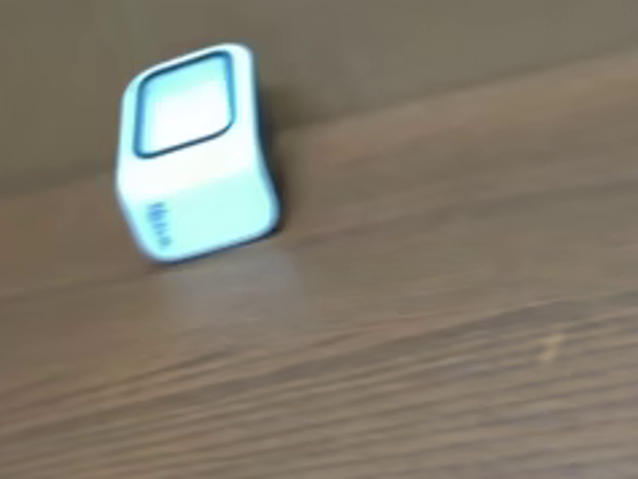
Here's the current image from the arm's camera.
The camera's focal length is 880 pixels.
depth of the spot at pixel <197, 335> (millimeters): 478
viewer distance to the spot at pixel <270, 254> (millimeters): 523
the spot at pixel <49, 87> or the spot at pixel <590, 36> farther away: spot at pixel <49, 87>
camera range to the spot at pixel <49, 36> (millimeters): 669
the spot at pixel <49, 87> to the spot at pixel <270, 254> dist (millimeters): 287
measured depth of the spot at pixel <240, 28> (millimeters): 634
